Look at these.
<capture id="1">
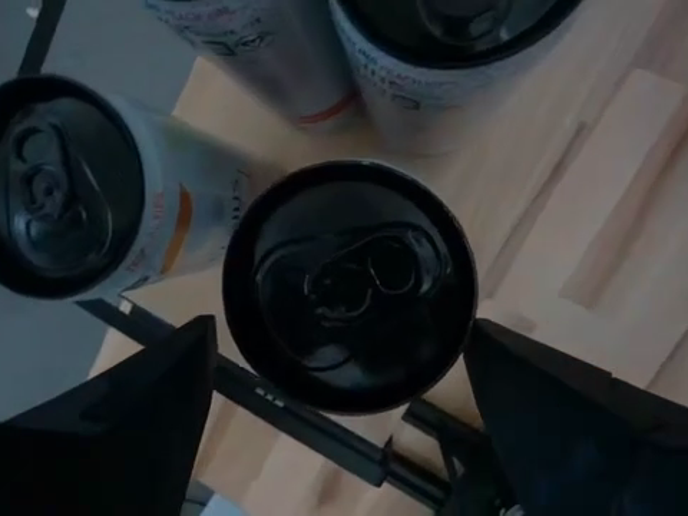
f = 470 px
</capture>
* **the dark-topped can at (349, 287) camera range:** 10.6 centimetres
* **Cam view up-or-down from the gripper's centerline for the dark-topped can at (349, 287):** up
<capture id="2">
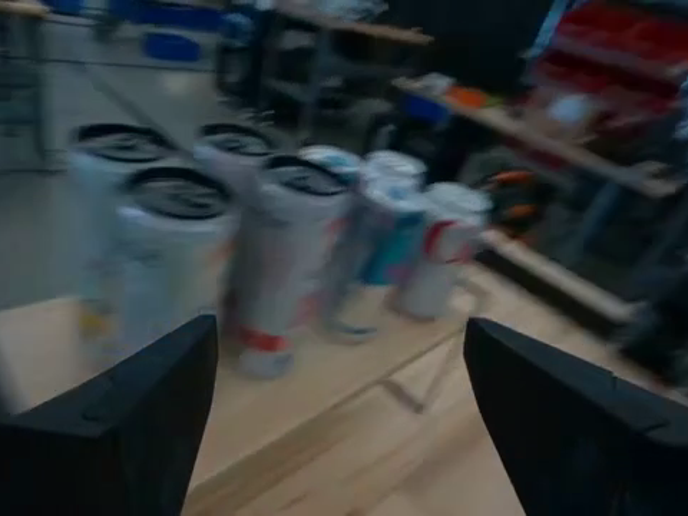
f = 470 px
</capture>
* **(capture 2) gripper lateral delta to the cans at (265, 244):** left by 3.9 centimetres
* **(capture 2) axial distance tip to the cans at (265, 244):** 17.7 centimetres
